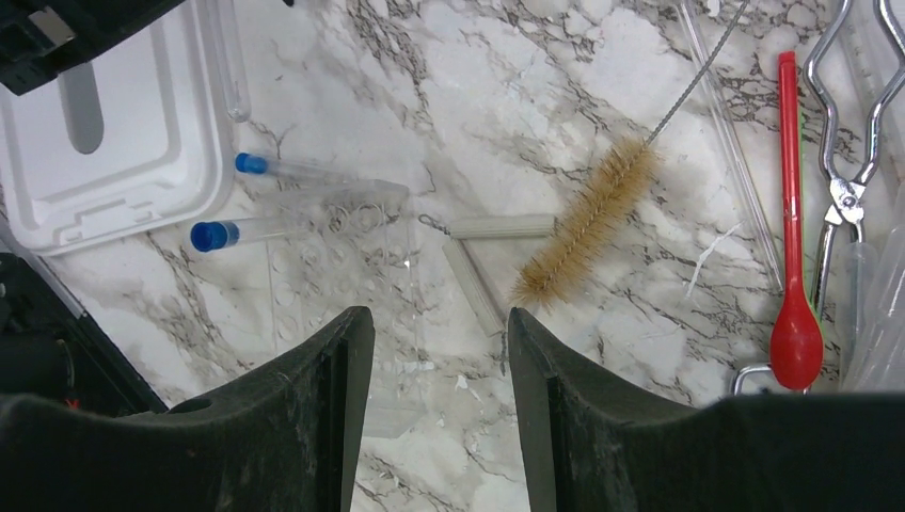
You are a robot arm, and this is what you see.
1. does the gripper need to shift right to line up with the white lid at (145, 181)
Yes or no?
no
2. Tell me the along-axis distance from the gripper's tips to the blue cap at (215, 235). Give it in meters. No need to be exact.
0.05 meters more.
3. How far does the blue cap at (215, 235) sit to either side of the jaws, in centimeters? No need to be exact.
10 centimeters to the left, roughly.
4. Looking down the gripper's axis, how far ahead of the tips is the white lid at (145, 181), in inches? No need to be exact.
Still 6 inches.
